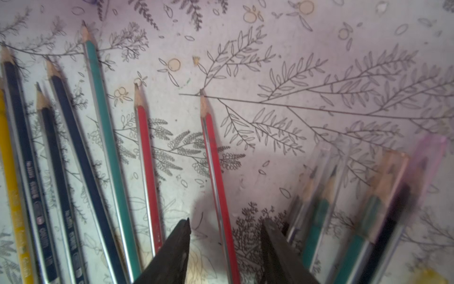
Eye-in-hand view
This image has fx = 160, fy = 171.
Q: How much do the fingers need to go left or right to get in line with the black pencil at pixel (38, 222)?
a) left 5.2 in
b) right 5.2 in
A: a
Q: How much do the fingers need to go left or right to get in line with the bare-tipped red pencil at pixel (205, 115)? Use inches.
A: Left 0.5 in
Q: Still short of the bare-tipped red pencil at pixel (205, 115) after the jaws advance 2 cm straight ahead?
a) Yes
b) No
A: a
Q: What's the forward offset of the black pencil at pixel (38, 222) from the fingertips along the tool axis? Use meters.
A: 0.012 m
